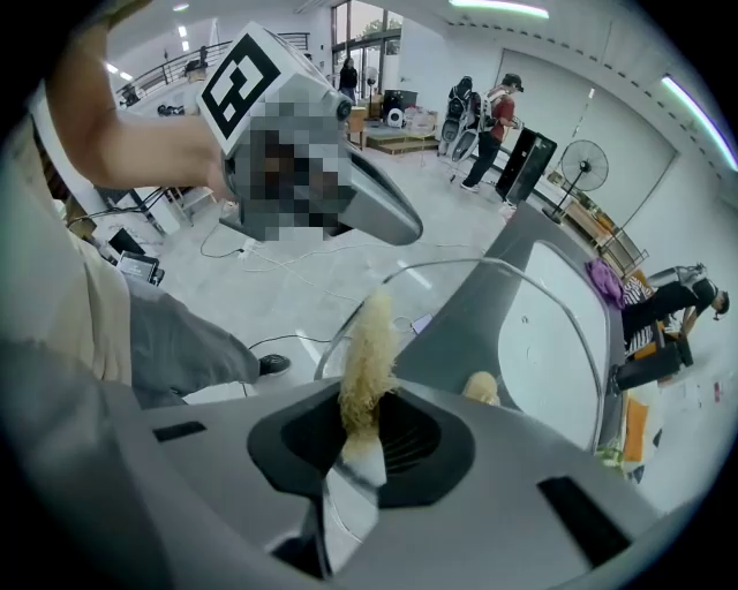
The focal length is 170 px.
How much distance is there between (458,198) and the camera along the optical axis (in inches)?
75.30

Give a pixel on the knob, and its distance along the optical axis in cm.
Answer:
(481, 387), 14.9 cm

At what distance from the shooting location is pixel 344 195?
0.100m

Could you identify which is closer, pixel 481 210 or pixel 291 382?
pixel 291 382

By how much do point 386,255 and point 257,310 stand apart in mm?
984

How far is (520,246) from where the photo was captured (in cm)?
30.3

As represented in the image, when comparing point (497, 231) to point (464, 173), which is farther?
point (464, 173)

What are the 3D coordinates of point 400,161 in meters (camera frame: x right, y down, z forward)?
(0.518, -2.136, 2.441)

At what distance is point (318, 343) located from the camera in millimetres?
925

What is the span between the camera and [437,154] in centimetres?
282.4

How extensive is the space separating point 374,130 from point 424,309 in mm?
3943

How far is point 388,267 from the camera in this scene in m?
1.242

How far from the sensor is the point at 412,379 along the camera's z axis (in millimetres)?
172

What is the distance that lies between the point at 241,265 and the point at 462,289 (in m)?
1.487

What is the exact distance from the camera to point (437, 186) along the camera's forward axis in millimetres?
2051

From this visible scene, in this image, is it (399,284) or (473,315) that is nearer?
(473,315)

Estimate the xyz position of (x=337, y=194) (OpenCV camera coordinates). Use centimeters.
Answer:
(-2.0, -6.1, 9.9)

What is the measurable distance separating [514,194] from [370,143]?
2.645m
